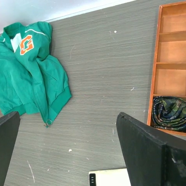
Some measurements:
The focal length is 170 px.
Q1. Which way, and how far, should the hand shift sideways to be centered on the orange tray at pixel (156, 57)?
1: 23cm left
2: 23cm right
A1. 2

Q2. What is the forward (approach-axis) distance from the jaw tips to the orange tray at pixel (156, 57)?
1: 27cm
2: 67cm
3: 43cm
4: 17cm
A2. 1

